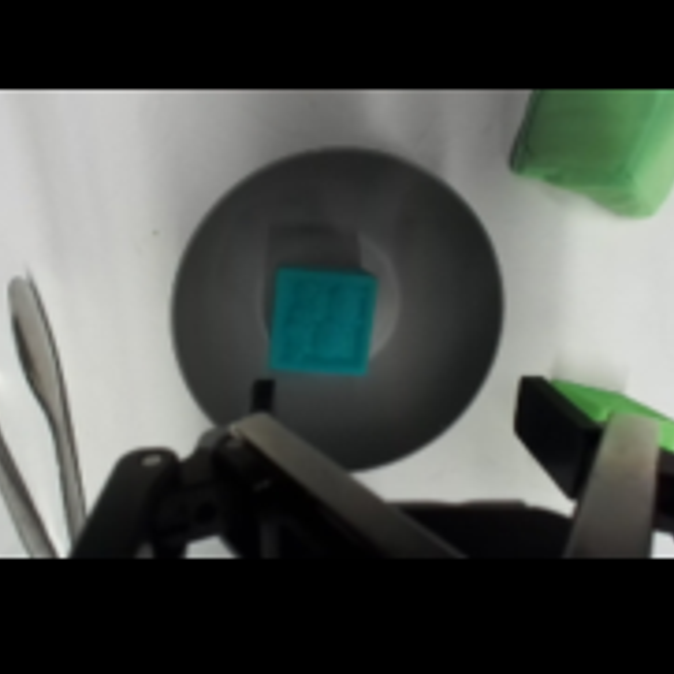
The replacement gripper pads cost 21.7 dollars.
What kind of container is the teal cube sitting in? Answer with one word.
Bowl

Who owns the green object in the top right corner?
I can't tell who owns it from the photo.

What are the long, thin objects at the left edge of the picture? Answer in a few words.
Shiny metal utensils

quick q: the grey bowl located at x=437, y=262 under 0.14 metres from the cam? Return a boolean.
false

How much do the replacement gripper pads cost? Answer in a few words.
21.7 dollars

